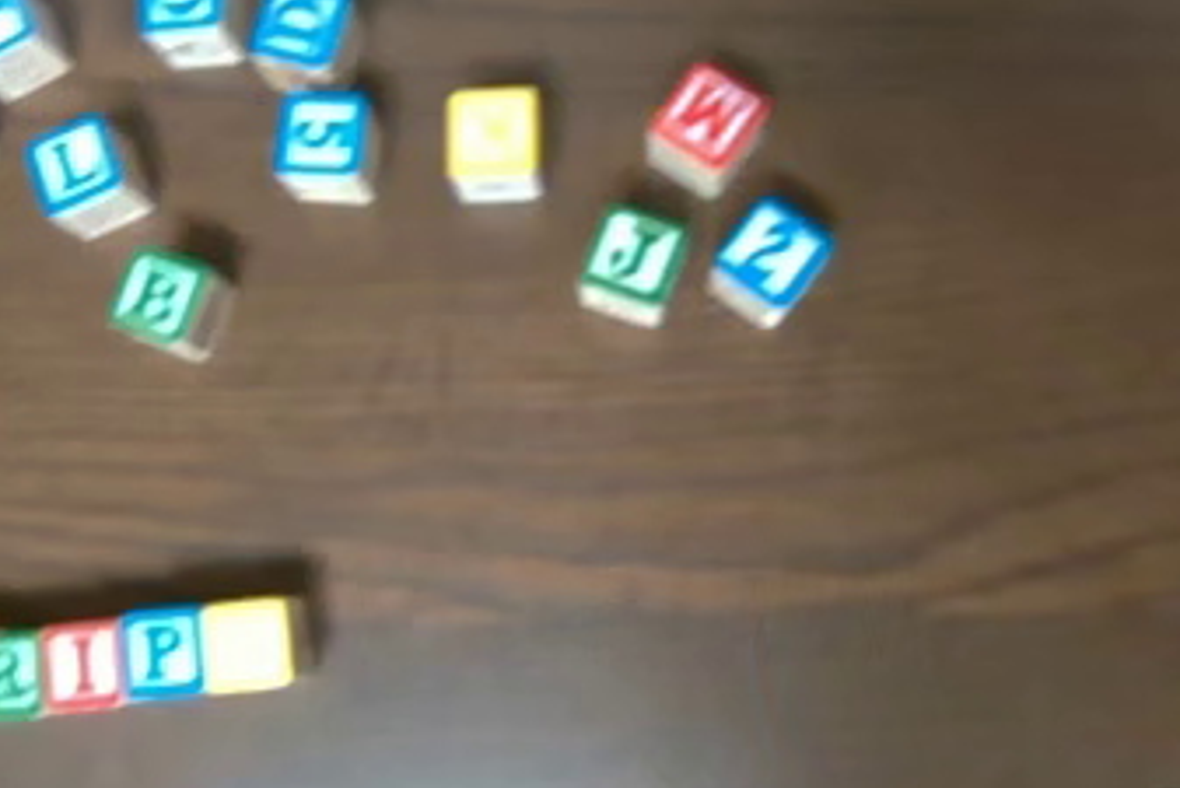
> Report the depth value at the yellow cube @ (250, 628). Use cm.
39.6
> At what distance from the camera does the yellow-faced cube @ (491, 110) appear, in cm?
39.9
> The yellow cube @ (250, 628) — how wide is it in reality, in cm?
3.1
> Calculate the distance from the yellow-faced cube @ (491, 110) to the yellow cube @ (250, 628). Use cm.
20.0
